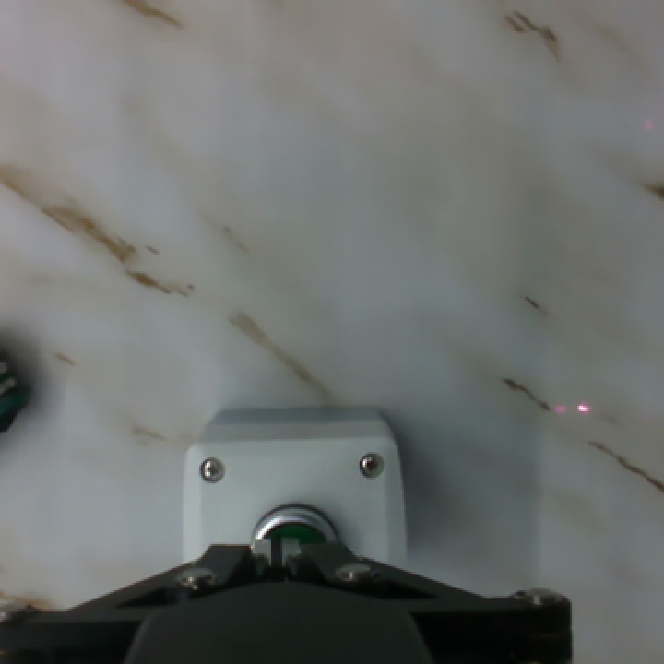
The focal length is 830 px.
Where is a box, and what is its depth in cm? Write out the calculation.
Position in the image: (290, 474)
Opposite edges: (183, 486), (403, 486)
Size in the image = 403 - 183 = 220 px
Physical size ≈ 6.9 cm
Depth = focal length * physical size / size in the image = 830 * 6.9 / 220 = 26.0 cm
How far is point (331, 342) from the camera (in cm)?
33.2
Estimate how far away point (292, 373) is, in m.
0.333
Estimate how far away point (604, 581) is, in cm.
33.3
